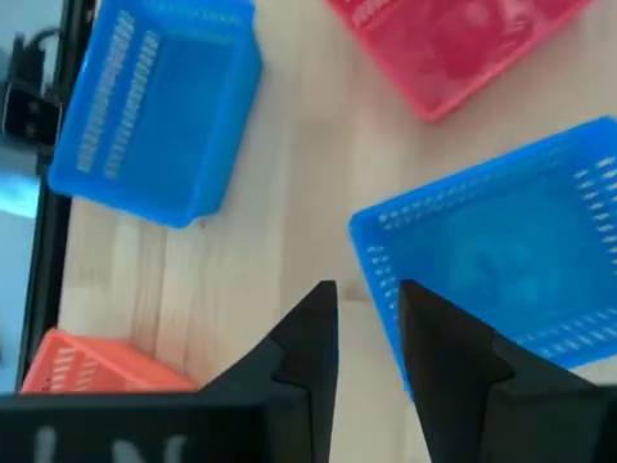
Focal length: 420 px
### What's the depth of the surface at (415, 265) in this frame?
About 0.272 m

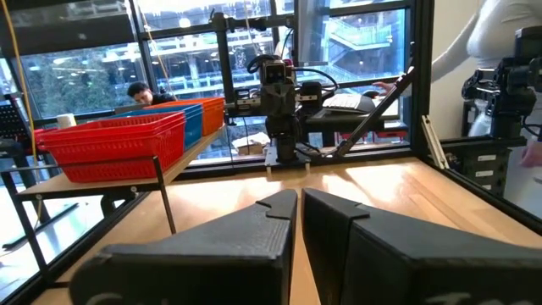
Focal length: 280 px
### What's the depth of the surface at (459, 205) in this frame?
About 0.494 m

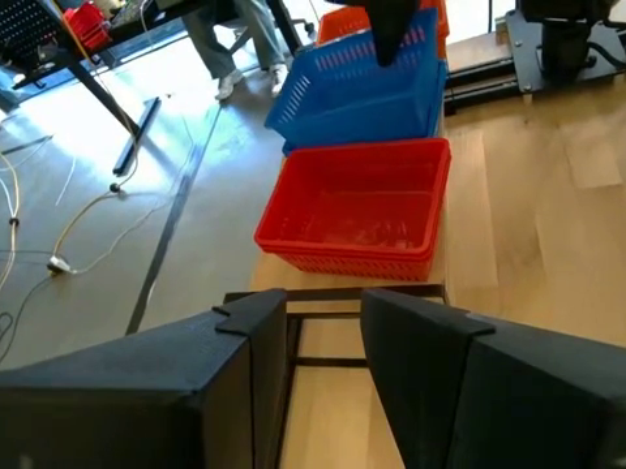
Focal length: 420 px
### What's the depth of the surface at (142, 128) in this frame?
About 3.044 m

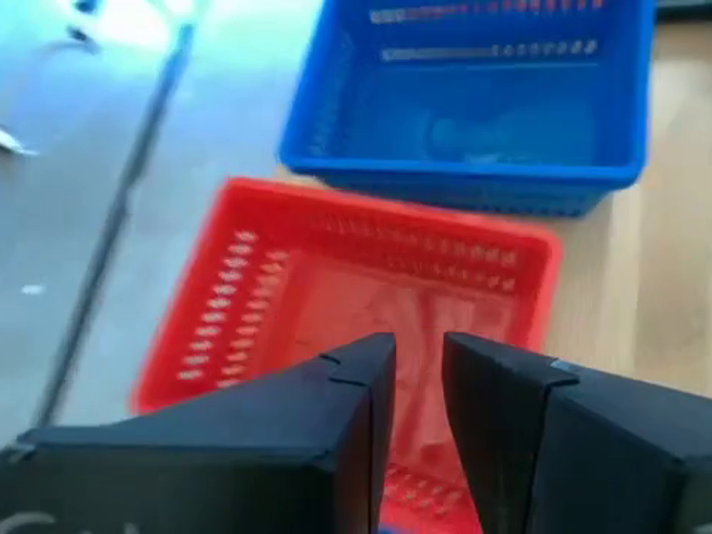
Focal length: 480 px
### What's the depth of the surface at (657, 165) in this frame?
About 0.379 m

